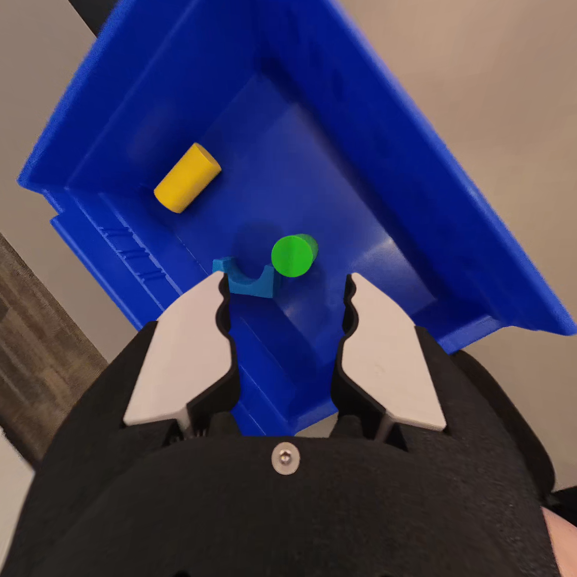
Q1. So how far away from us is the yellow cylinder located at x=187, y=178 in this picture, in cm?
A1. 21.4

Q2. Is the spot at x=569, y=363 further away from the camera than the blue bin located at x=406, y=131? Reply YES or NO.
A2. YES.

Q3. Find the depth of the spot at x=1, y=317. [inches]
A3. 57.6

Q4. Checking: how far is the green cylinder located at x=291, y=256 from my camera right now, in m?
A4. 0.178

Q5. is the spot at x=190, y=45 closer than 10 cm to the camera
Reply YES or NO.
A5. NO.

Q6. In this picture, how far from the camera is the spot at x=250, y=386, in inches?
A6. 8.8

